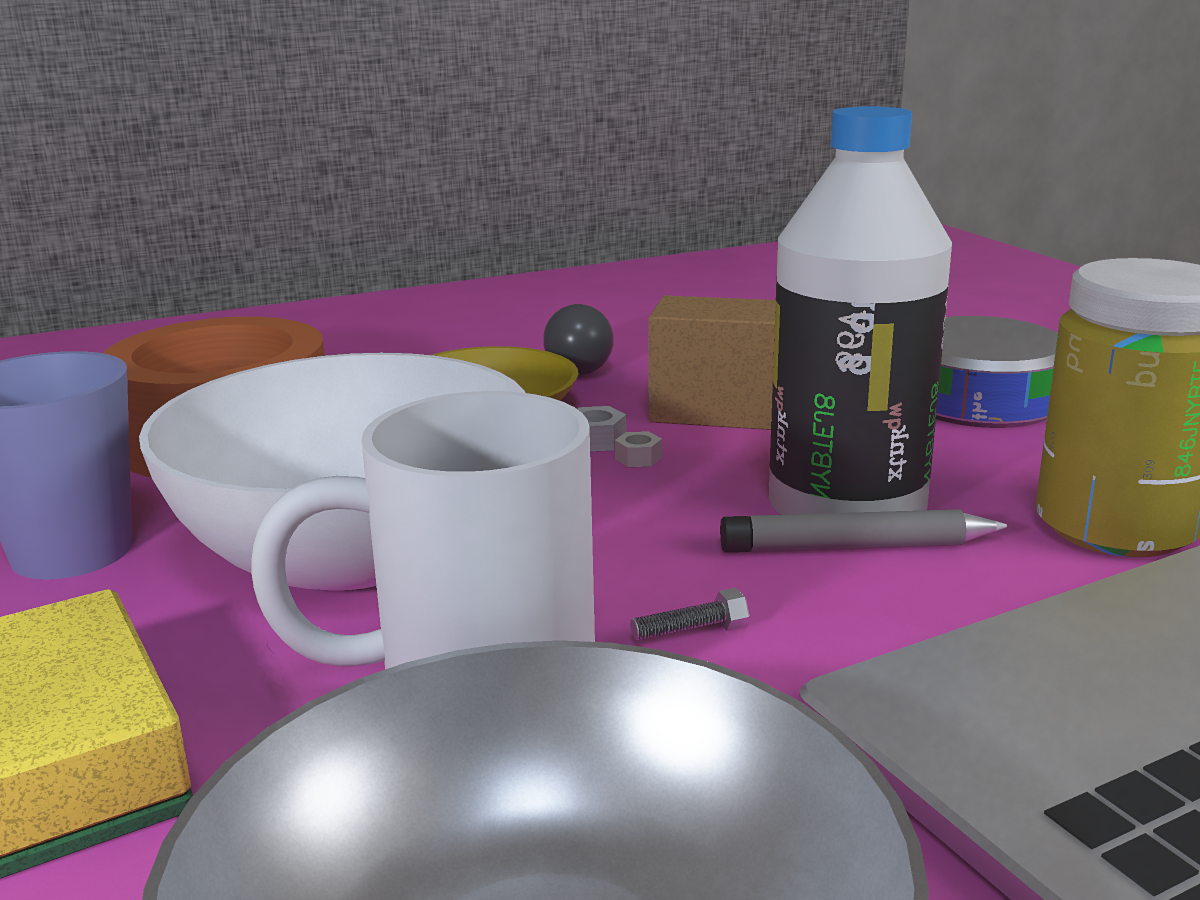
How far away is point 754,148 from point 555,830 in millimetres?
800

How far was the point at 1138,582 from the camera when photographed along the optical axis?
439 millimetres

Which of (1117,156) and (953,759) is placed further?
(1117,156)

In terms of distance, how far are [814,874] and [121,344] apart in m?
0.452

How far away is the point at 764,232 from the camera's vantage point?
1065mm

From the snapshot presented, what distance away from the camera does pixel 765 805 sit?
315 millimetres

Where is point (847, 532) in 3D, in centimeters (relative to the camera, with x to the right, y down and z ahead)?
(9.8, 3.3, 48.4)

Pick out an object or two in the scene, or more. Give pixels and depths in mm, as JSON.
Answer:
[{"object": "mug", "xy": [453, 530], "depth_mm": 344}, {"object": "marker", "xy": [852, 530], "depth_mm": 484}]

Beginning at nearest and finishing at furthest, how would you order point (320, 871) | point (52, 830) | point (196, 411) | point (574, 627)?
point (320, 871)
point (52, 830)
point (574, 627)
point (196, 411)

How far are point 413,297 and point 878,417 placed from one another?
44.9 centimetres

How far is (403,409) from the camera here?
38.6 centimetres

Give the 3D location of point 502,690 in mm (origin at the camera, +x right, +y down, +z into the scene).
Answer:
(-28, 68, 345)

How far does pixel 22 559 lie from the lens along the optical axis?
0.479 metres

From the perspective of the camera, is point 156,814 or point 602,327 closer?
point 156,814

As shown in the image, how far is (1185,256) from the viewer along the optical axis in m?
2.027

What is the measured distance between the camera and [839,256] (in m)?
0.464

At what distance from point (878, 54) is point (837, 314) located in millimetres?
660

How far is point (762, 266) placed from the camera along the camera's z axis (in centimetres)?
91.1
